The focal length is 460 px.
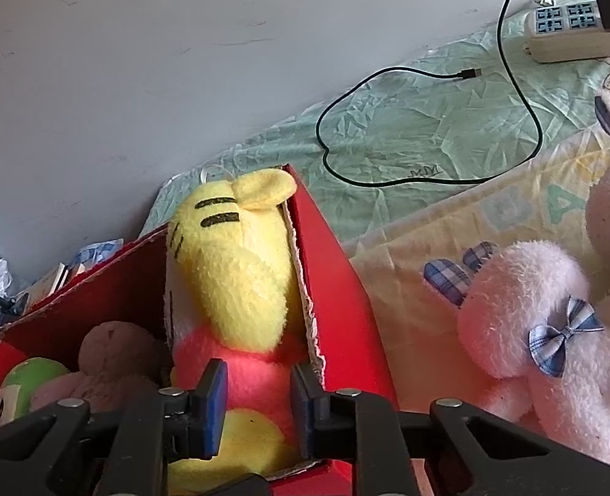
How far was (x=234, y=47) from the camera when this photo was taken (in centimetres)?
58.3

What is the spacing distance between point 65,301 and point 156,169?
43.4cm

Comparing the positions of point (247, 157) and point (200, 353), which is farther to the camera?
point (247, 157)

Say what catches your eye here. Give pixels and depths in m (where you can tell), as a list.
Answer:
- pale pink rabbit plush (568, 341): 0.189 m
- red box (340, 279)
- black cable (416, 179)
- tiger plush (235, 279): 0.171 m
- power strip (594, 25): 0.379 m

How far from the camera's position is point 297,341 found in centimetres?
17.7

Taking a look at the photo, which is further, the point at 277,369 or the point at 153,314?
the point at 153,314

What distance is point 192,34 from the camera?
56.8 cm

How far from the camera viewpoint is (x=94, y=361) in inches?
10.88

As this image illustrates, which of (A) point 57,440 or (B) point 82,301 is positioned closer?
(A) point 57,440

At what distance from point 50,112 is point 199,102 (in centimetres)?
25.0

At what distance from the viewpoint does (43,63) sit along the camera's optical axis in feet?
1.887

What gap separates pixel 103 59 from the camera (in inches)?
22.87

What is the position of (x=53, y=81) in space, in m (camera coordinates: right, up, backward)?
(-0.379, 0.260, -0.596)

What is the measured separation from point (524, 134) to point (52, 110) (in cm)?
65.8

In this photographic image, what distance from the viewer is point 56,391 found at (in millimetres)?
255

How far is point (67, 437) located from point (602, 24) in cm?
53.0

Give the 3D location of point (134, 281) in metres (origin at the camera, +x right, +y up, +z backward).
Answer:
(-0.121, -0.024, -0.309)

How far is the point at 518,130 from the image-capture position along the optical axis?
15.15 inches
